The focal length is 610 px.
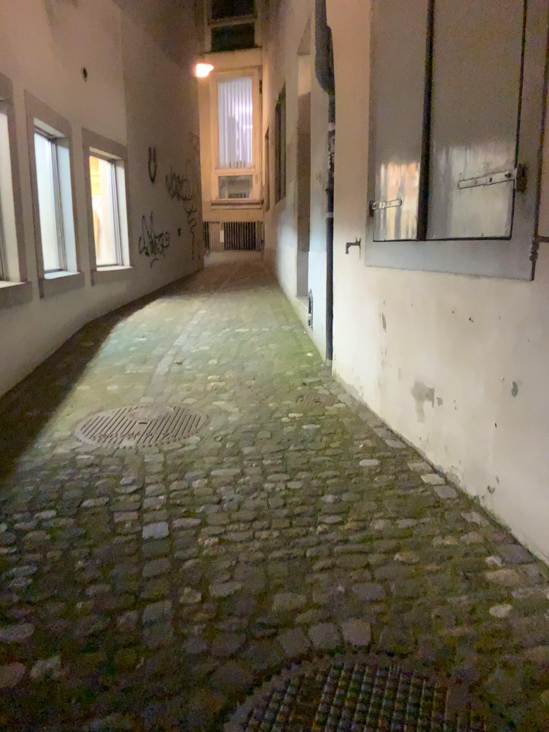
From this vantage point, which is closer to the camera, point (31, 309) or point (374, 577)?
point (374, 577)

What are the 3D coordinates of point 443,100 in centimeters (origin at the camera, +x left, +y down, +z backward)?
(-67, -102, -240)

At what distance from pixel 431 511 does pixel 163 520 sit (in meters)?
1.03

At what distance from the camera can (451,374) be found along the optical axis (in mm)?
2488

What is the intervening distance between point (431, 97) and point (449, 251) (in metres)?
0.65

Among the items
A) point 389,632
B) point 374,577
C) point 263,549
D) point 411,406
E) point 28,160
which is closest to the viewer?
point 389,632

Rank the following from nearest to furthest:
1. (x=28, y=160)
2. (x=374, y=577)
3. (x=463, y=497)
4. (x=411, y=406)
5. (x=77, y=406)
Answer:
(x=374, y=577)
(x=463, y=497)
(x=411, y=406)
(x=77, y=406)
(x=28, y=160)

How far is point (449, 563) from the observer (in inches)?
78.8

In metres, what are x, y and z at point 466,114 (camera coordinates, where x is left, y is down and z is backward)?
(-0.71, -0.90, -2.25)

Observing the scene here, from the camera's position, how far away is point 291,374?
4.13 metres

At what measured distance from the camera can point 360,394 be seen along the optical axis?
143 inches

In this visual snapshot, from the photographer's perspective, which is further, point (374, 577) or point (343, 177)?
point (343, 177)

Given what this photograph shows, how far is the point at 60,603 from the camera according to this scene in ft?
6.08

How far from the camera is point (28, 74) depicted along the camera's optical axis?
462 centimetres

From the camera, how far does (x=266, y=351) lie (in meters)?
4.70

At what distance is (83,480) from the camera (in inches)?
104

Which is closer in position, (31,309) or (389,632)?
(389,632)

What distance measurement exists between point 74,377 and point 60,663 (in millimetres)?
2691

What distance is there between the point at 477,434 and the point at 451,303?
0.53 m

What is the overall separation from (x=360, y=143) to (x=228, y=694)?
9.25 feet

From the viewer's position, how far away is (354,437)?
10.1ft

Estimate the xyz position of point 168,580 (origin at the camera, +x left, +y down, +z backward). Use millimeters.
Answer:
(337, 717, -1953)

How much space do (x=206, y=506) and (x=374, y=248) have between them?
1.63m
